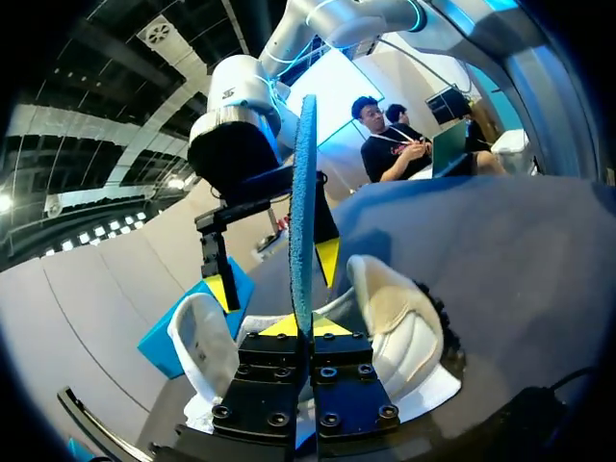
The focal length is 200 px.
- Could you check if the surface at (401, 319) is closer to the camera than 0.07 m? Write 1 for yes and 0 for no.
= 0
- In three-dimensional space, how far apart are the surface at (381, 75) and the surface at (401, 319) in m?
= 2.70
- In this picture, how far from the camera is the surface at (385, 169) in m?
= 1.23
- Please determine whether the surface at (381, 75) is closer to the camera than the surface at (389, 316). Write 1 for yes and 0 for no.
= 0
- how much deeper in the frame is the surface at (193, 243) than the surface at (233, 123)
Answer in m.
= 2.20
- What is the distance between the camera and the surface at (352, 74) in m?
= 1.29
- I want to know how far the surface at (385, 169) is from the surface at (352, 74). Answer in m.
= 0.94
